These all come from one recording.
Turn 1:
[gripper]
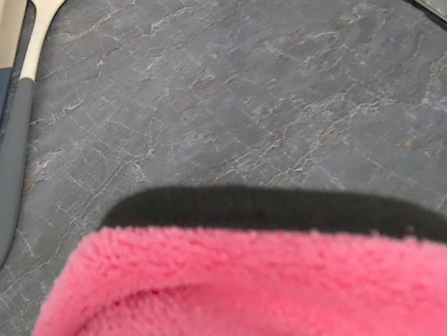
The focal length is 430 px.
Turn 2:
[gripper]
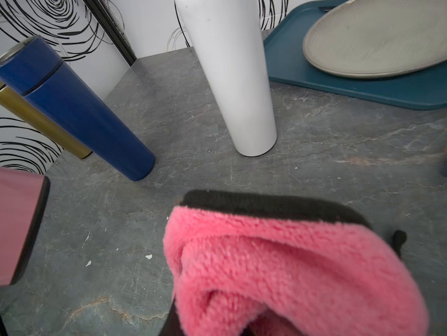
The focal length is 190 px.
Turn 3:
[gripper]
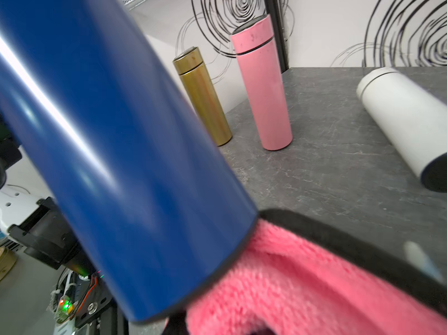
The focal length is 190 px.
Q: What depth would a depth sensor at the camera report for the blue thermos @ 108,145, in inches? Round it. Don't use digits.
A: two inches
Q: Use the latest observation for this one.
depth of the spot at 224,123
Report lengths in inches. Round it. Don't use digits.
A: nineteen inches
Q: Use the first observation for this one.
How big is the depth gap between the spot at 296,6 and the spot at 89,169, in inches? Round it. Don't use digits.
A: three inches
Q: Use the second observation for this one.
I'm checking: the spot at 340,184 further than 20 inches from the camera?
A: no
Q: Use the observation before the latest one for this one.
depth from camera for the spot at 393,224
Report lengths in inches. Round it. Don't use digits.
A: eight inches
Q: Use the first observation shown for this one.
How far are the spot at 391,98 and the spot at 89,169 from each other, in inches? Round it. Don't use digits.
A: seven inches
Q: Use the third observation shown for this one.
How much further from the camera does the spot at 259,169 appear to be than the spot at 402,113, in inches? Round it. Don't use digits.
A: four inches
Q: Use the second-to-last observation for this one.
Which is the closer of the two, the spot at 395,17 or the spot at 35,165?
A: the spot at 395,17
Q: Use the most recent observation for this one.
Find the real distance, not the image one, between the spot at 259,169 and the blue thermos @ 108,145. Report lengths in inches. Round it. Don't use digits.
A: fourteen inches
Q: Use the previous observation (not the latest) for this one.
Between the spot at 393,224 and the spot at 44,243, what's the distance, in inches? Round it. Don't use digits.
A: twenty-two inches
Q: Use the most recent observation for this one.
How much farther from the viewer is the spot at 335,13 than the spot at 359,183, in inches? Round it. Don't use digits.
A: ten inches
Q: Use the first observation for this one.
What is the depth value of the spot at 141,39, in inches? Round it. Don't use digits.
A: thirteen inches
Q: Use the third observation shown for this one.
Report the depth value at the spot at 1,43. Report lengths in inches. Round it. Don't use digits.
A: two inches
